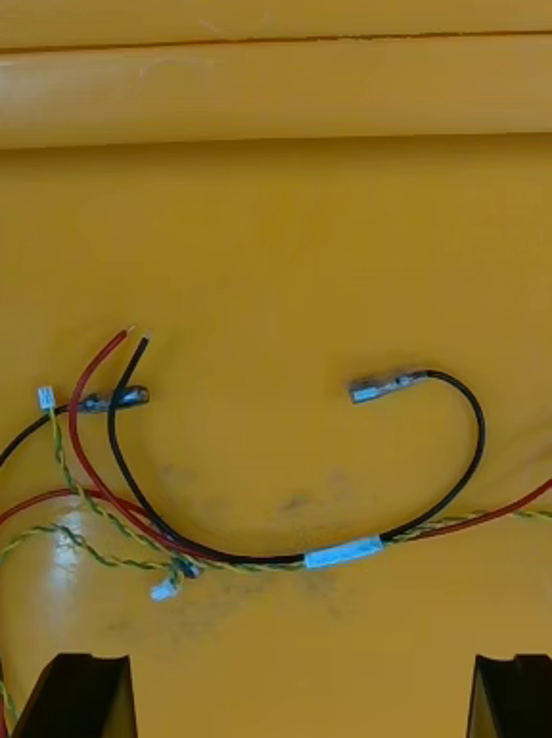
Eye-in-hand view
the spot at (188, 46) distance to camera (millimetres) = 117
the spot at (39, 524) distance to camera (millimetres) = 234
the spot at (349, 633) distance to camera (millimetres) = 246
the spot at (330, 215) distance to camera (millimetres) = 189
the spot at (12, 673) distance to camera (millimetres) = 261
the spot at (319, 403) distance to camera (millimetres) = 212
